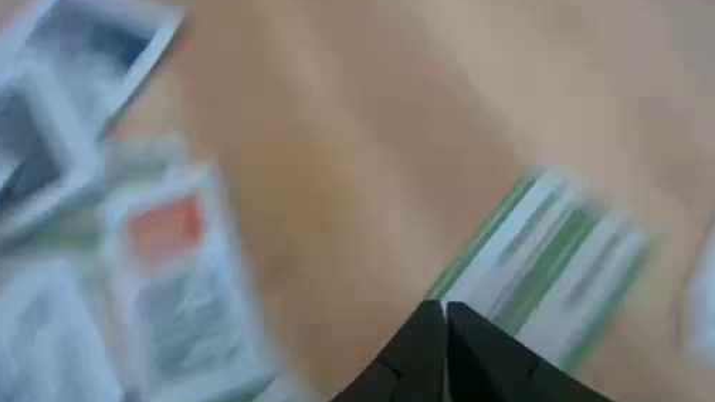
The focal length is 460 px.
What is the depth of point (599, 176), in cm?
12.8
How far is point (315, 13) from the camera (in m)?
0.15
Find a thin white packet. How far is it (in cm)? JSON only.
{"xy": [190, 311], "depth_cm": 11.6}
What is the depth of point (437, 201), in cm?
12.6
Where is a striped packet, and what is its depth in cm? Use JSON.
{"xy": [546, 267], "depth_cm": 12.0}
